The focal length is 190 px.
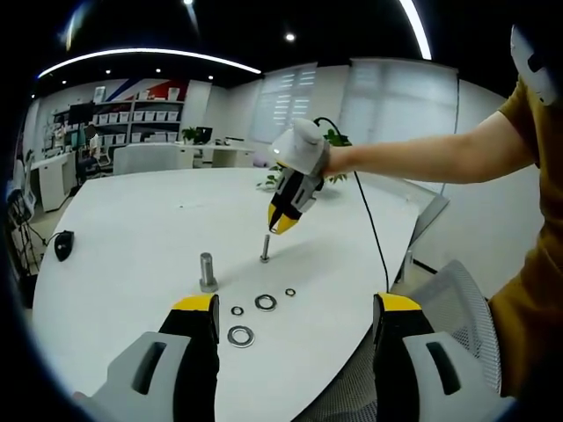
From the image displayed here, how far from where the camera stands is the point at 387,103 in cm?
199.5

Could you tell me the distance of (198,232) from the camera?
0.418 metres

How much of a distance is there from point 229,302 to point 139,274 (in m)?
0.177

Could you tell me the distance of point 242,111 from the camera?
14.257 ft

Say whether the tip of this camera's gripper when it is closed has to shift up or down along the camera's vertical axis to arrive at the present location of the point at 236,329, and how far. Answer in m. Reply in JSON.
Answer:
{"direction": "down", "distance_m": 0.097}

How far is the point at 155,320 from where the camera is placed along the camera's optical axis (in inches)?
6.97

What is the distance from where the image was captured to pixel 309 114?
292.3 centimetres

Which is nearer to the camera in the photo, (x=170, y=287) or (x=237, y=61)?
(x=170, y=287)

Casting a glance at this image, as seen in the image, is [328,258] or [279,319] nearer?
[279,319]

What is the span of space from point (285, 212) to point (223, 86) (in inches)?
238.58

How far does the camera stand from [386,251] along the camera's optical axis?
1.715 ft

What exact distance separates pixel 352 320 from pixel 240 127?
5056mm

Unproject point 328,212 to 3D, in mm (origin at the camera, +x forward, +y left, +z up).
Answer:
(759, -157, 13)

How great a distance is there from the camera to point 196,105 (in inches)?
163.05

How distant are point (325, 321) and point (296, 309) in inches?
1.99

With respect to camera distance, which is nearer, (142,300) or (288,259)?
(142,300)

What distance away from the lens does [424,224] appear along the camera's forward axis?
2.796ft

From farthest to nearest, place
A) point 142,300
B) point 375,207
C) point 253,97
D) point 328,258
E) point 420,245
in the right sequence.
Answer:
point 253,97 > point 420,245 > point 375,207 > point 328,258 > point 142,300

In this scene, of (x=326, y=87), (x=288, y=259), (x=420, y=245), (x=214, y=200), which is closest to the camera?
(x=288, y=259)

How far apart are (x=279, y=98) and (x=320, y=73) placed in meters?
1.119

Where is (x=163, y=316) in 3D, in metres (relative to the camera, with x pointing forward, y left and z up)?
(0.190, 0.181, -0.143)

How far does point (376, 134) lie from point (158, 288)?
2715 millimetres

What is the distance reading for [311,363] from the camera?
183 millimetres

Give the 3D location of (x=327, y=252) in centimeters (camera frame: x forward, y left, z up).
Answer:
(45.9, -9.4, -9.5)

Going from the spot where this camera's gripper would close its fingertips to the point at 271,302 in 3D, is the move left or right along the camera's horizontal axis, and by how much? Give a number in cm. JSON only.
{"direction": "left", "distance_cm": 3.4}

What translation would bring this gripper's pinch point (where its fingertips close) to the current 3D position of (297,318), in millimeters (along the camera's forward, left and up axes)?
(139, -8, -100)

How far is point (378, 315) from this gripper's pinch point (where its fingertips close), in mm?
55
